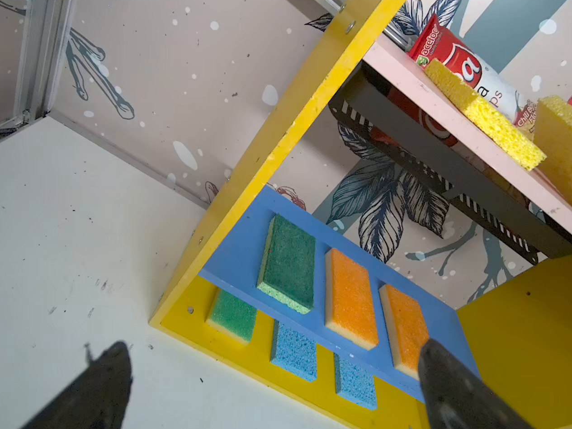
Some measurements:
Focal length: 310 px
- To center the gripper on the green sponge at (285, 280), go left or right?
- Right
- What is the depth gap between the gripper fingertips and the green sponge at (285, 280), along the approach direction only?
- 21.6 cm
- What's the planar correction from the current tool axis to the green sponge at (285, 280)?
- 1.9 cm right, 17.9 cm down
